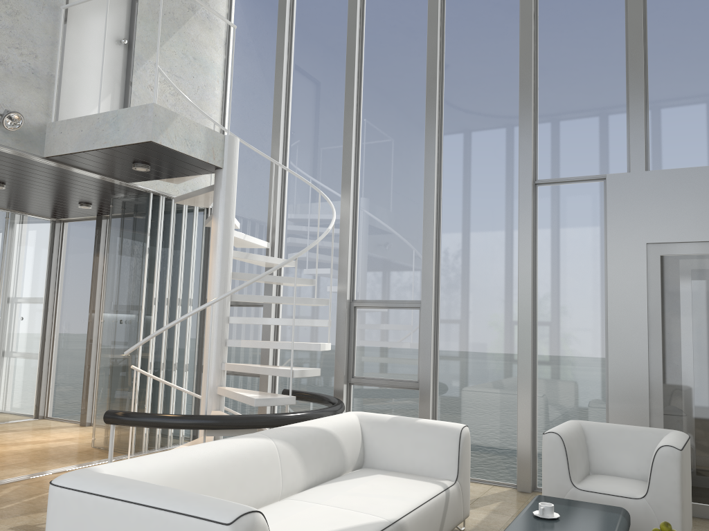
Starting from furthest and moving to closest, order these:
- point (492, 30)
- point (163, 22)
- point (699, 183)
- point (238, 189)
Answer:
point (238, 189)
point (163, 22)
point (492, 30)
point (699, 183)

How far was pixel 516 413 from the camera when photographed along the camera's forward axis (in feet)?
17.8

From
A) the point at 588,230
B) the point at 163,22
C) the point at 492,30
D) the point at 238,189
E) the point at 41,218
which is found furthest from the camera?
the point at 41,218

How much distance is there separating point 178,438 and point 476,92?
4773 mm

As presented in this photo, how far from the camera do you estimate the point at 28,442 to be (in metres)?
6.62

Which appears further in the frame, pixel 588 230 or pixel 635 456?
pixel 588 230

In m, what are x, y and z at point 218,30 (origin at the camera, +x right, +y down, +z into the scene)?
(-1.62, -2.81, 7.32)

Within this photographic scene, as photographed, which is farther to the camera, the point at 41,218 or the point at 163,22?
the point at 41,218

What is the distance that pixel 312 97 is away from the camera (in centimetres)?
681

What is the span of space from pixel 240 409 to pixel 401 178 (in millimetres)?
3086

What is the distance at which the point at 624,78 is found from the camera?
531cm

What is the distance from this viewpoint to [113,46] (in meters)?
6.01

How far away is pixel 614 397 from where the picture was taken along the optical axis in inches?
195

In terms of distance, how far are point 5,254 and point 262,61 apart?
4062 mm

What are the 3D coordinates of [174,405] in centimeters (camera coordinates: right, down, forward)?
(-194, 151, 661)

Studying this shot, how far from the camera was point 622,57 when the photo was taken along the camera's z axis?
210 inches

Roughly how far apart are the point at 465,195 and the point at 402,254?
84 cm

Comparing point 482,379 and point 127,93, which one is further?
point 127,93

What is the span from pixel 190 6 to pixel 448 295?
14.2 feet

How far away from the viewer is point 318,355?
6409 mm

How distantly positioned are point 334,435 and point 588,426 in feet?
6.14

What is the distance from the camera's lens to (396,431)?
4.26 m

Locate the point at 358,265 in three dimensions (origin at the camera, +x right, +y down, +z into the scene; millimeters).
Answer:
(39, -4, 6309)
